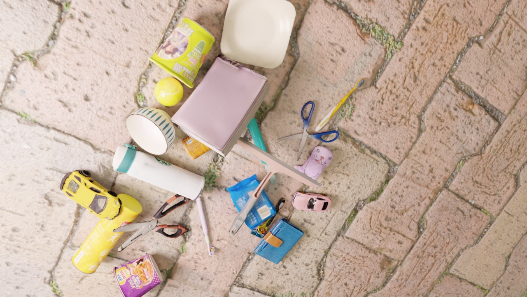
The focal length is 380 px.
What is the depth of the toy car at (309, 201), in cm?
111.4
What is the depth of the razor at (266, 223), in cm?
110.4
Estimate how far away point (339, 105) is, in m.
1.022
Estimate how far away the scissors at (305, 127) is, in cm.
102.7
